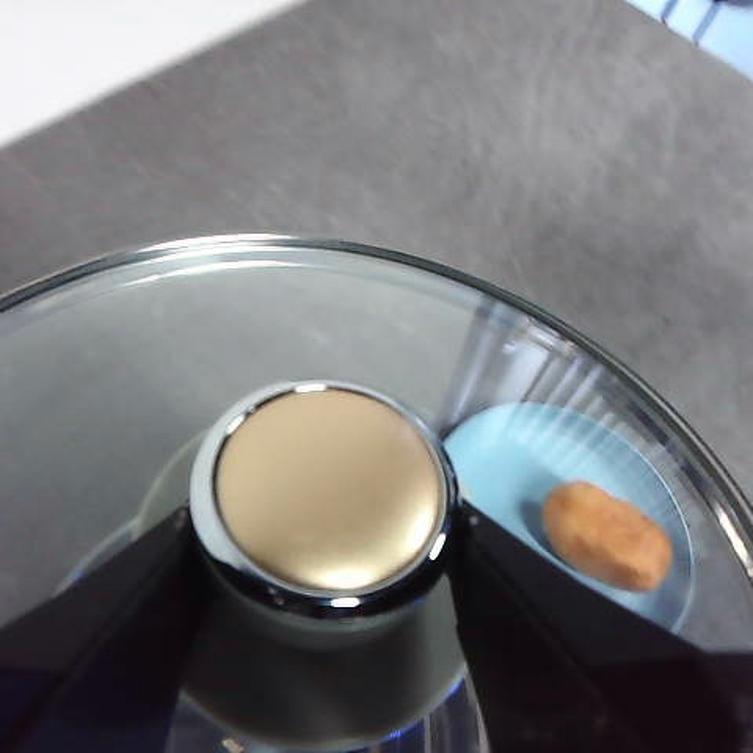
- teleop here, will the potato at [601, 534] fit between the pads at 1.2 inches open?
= No.
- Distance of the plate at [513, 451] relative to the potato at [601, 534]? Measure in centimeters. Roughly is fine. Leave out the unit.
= 9
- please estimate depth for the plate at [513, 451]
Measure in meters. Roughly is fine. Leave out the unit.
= 0.53
